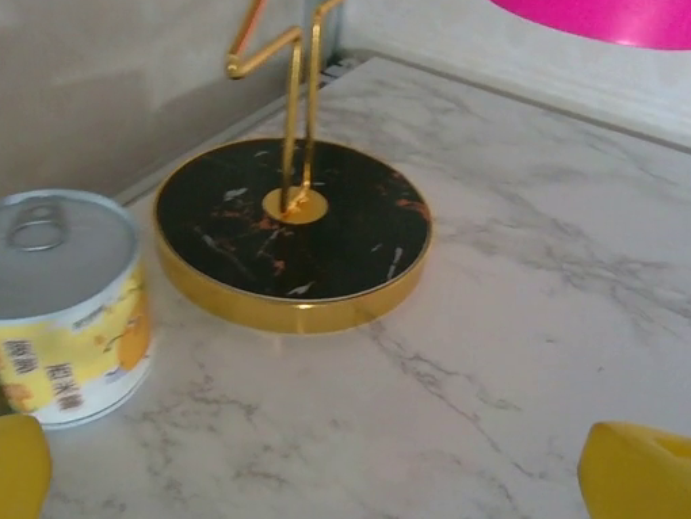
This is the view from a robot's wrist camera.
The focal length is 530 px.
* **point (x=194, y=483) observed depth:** 18.9 cm
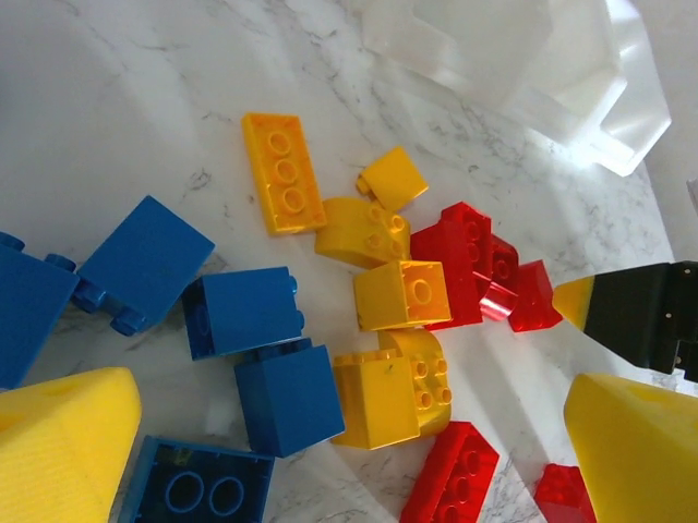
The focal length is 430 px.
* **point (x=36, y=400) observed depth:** 7.3 cm
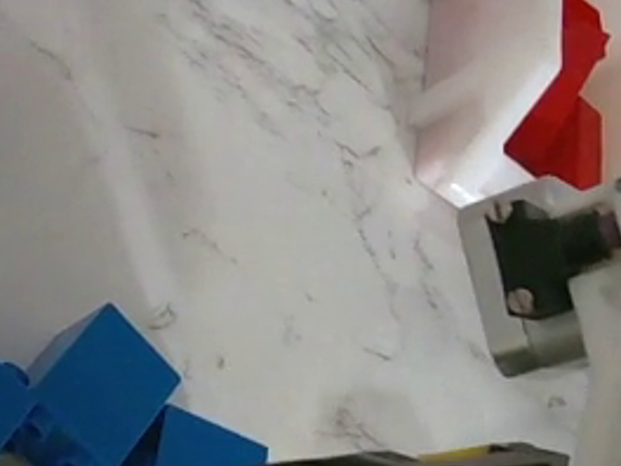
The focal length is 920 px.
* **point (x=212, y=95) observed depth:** 36.6 cm
